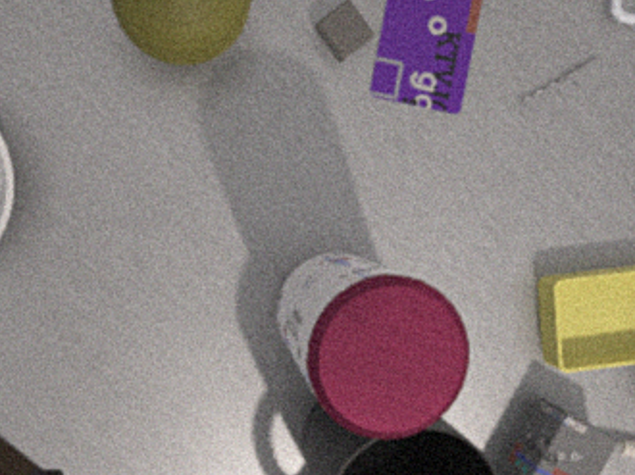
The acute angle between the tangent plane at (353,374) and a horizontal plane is 0°.
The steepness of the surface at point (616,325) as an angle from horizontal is 0°.
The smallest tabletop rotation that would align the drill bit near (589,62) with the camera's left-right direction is 30°.
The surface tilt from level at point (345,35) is 0°.
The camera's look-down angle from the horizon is 80°.
